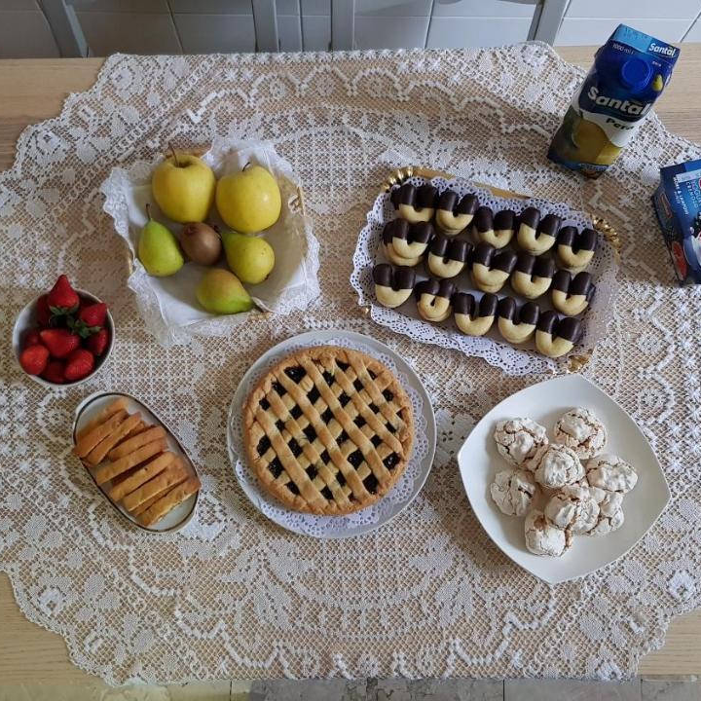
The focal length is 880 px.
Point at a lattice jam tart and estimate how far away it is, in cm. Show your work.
Pixel: (328, 430)
Edge pixels: (245, 443), (412, 418)
Size in pixels = √((412 - 245)² + (443 - 418)²) = 169 px
Real size ≈ 20.4 cm
Distance from the camera = focal length × real size / size in pixels = 880 × 20.4 / 169 = 106.2 cm
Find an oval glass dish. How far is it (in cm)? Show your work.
Pixel: (136, 473)
Edge pixels: (92, 394), (183, 526)
Size in pixels = √((183 - 92)² + (526 - 394)²) = 160 px
Real size ≈ 19.7 cm
Distance from the camera = focal length × real size / size in pixels = 880 × 19.7 / 160 = 108.3 cm
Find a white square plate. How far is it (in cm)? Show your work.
Pixel: (618, 444)
Edge pixels: (484, 417), (641, 536)
Size in pixels = √((641 - 484)² + (536 - 417)²) = 197 px
Real size ≈ 23.8 cm
Distance from the camera = focal length × real size / size in pixels = 880 × 23.8 / 197 = 106.3 cm
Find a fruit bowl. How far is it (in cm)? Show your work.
Pixel: (180, 287)
Edge pixels: (118, 235), (316, 254)
Size in pixels = √((316 - 118)² + (254 - 235)²) = 199 px
Real size ≈ 25.1 cm
Distance from the camera = focal length × real size / size in pixels = 880 × 25.1 / 199 = 111.0 cm
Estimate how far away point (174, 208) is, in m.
1.081
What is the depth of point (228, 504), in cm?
107.8
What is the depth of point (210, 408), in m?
1.102
